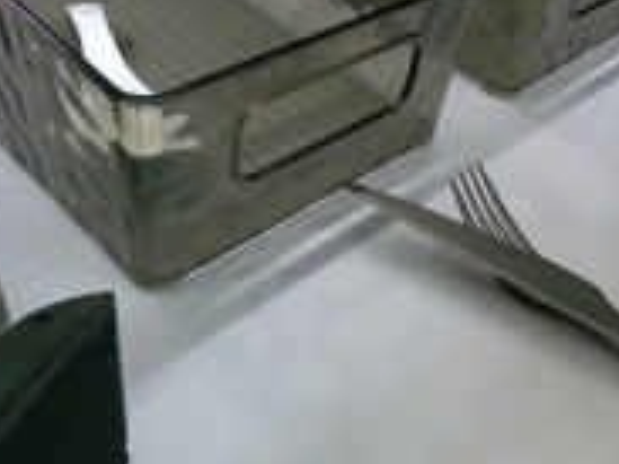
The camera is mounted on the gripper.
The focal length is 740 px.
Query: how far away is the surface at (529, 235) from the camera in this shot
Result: 0.285 m
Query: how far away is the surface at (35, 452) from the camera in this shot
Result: 0.071 m
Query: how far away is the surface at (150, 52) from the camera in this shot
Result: 0.341 m
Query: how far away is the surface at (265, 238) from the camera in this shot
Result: 0.269 m
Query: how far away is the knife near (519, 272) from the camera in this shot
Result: 0.248 m
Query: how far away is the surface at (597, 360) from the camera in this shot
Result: 0.243 m
